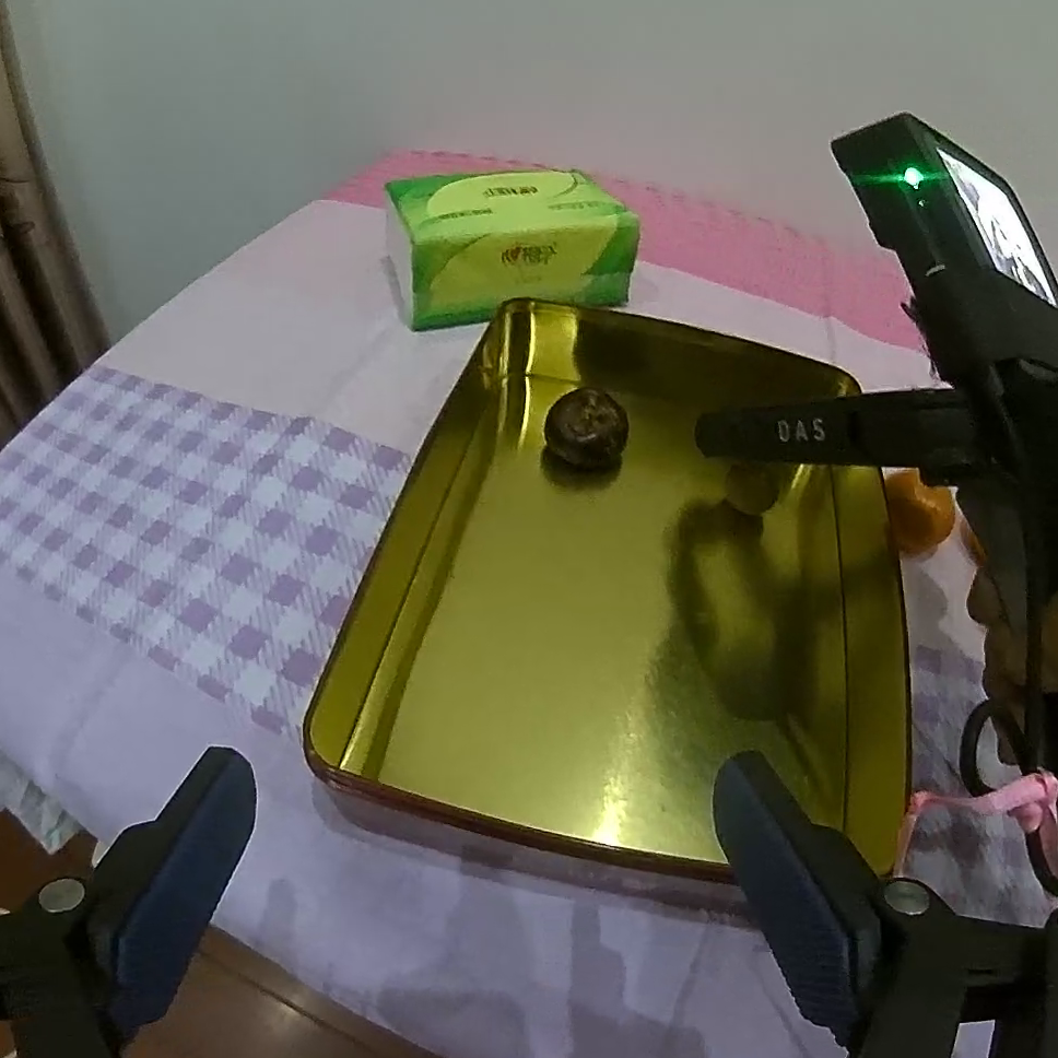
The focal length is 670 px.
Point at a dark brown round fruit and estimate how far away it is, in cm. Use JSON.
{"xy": [585, 426], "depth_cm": 28.7}
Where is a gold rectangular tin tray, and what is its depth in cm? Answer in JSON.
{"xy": [548, 669], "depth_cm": 23.9}
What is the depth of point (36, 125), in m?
0.68
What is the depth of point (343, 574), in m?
0.26
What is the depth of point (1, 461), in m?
0.31
